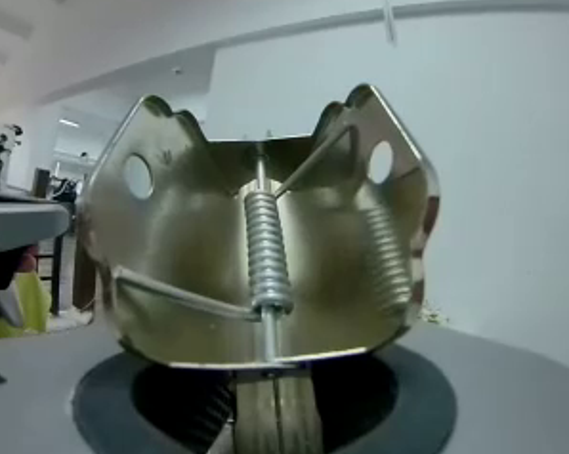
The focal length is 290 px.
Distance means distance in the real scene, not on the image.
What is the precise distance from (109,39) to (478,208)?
9.613ft

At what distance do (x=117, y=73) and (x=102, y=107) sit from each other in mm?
2292

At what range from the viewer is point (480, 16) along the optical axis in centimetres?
91.6

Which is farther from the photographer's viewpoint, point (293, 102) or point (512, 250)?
point (293, 102)

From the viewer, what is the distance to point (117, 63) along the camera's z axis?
6.025 feet

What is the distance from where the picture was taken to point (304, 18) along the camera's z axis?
47.31 inches

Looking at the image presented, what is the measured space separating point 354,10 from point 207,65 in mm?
1085

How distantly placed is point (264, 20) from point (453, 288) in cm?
158.5

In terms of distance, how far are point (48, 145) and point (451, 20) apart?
4.882m

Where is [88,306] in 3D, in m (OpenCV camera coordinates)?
(-1.591, 0.730, 2.162)

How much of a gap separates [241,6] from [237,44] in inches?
9.73

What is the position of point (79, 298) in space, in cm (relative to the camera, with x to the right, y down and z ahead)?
(-167.6, 67.5, 214.3)

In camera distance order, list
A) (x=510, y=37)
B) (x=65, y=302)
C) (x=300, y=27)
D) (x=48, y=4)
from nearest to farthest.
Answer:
1. (x=510, y=37)
2. (x=300, y=27)
3. (x=65, y=302)
4. (x=48, y=4)

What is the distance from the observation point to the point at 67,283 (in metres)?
2.244

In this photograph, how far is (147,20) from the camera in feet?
5.591

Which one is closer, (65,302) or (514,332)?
(514,332)

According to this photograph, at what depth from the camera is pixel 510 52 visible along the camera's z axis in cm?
88.8

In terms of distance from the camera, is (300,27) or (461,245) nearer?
(461,245)

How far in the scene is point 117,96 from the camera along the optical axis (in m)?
3.536

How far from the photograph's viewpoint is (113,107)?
3726mm

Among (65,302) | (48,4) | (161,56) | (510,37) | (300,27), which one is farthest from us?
(48,4)

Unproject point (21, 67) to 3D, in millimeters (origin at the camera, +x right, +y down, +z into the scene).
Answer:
(-4171, -2235, 3045)

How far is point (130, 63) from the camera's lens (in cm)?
176.2
